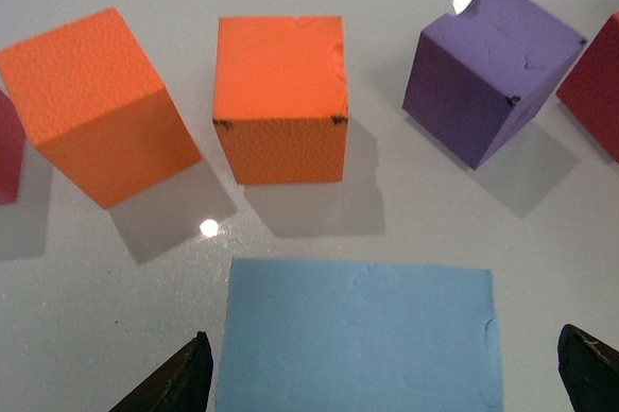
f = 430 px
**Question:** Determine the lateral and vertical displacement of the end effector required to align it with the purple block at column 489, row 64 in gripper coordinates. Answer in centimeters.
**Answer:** Right 6.4 cm and up 4.2 cm

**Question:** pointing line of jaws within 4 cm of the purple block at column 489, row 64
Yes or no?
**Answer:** No

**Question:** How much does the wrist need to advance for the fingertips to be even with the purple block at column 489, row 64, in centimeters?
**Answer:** Approx. 13.5 cm

